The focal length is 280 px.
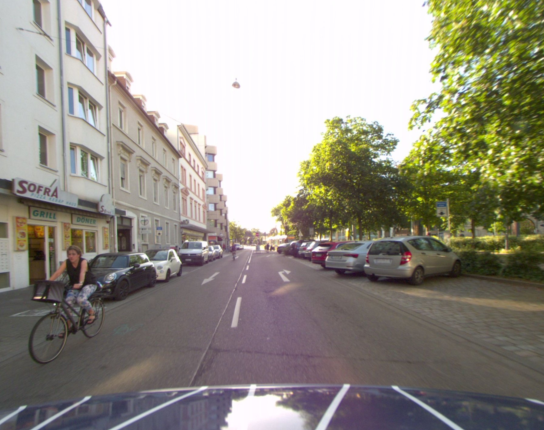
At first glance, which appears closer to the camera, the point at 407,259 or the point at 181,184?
the point at 407,259

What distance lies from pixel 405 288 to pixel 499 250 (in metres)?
20.3

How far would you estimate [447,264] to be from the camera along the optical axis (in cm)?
995

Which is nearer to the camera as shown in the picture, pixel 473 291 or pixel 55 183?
pixel 473 291

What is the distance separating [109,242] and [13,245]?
6.40 metres

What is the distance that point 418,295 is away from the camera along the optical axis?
817 cm

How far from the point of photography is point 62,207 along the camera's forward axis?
1016 centimetres

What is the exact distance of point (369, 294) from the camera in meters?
8.55

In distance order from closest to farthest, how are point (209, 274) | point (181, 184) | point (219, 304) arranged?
1. point (219, 304)
2. point (209, 274)
3. point (181, 184)

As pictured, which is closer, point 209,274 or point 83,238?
point 83,238

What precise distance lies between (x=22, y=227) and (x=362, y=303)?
11821 millimetres

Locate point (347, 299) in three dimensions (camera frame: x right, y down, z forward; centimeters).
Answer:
(220, 252, 811)

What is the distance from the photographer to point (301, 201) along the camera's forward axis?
30466 mm

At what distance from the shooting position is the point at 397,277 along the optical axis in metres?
8.72

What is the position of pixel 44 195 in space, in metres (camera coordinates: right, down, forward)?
(-8.01, -0.67, 9.30)

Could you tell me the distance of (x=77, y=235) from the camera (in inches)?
551

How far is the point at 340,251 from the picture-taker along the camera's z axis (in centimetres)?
1212

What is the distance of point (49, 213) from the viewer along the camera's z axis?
10.9 metres

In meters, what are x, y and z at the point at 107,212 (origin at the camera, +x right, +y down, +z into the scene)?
(-8.29, -0.12, 13.39)

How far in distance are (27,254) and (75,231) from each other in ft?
15.4

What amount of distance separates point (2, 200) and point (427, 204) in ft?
84.6

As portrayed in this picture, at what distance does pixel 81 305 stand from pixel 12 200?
810cm

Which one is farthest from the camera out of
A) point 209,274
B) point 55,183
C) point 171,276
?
point 209,274
